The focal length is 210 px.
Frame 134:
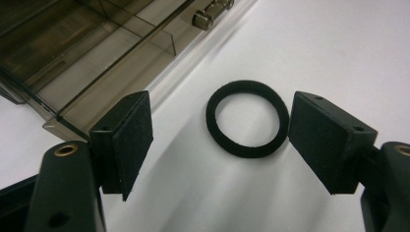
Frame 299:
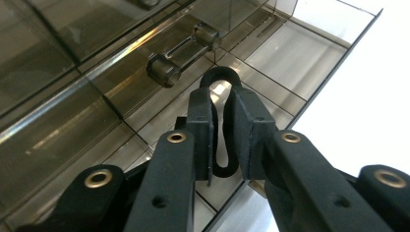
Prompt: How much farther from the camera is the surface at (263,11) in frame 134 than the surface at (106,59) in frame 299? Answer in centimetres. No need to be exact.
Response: 9

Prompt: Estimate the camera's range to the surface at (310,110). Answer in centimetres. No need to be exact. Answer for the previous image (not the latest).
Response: 8

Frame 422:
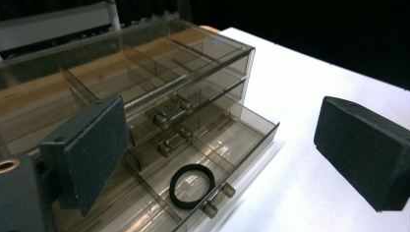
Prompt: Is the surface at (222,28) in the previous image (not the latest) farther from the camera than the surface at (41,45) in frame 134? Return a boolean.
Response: False

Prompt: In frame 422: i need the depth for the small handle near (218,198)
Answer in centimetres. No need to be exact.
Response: 19

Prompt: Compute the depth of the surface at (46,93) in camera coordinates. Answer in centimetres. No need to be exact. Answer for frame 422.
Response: 19

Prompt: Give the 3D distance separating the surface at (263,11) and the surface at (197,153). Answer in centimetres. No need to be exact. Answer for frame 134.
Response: 12

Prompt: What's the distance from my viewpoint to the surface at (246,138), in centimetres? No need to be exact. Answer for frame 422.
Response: 27

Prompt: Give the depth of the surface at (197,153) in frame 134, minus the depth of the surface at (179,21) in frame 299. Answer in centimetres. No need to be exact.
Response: 3

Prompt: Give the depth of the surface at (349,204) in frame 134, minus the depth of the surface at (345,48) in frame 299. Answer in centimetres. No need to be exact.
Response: -6

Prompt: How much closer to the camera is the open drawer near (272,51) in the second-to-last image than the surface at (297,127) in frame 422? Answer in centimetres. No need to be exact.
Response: 13

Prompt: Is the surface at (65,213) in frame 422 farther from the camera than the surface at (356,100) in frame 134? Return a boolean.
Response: True

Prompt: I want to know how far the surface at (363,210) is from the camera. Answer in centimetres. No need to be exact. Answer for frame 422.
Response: 21

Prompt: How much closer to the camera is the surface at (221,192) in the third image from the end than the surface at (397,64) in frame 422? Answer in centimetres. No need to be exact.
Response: 43

